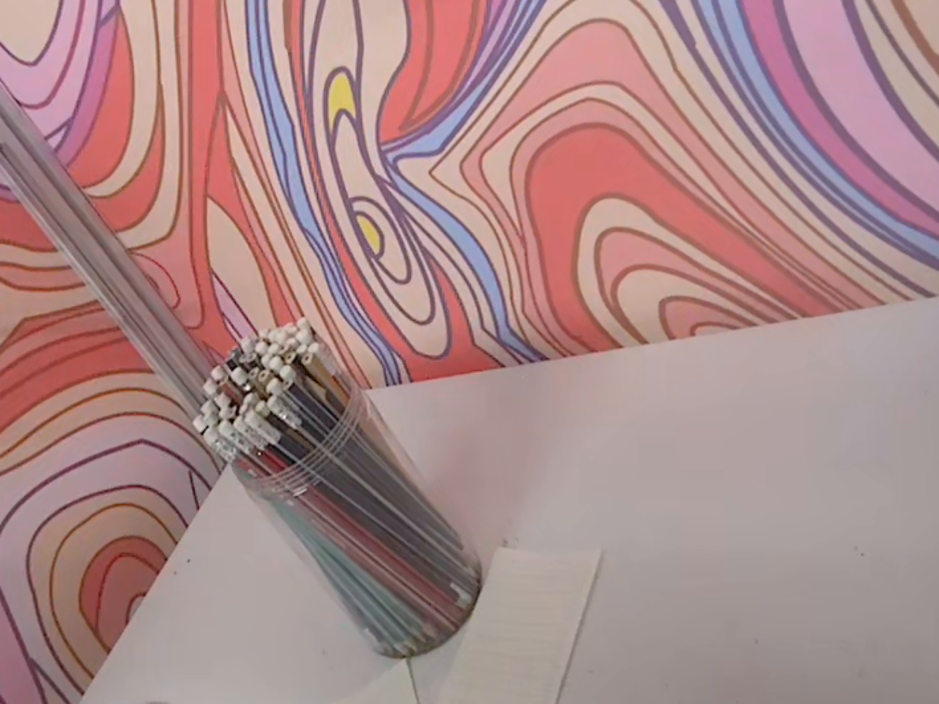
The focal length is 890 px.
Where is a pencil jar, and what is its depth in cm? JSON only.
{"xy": [291, 420], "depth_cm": 44.9}
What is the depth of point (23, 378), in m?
0.765
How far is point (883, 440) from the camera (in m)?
0.461
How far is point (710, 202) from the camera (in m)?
0.560
